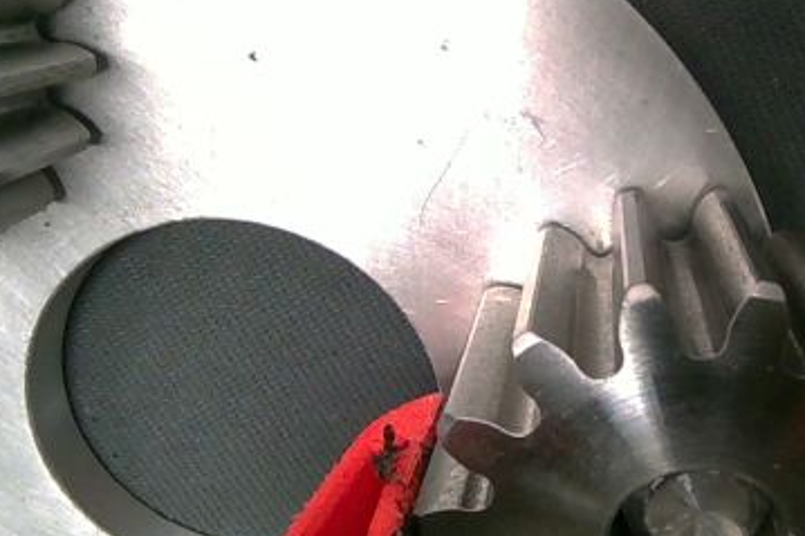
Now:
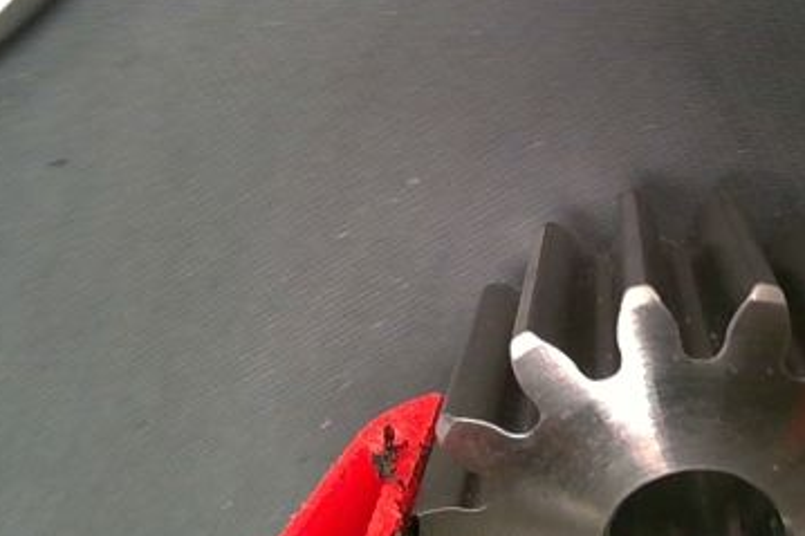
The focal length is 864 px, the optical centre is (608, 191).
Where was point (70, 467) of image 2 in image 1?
out of view
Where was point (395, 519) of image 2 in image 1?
on the gripper
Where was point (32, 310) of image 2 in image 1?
out of view
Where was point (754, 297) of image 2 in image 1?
on the gripper
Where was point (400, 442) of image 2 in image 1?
on the gripper
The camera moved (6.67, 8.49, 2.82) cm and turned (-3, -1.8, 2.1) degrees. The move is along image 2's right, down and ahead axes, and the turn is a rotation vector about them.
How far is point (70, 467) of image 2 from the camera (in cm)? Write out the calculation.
Same point in image 1: out of view, so can't triangulate
Depth by eye: about 11.7 cm
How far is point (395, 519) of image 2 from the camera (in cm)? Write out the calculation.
Same point in image 1: it moves with the camera, so can't triangulate
Depth by eye: about 7.2 cm
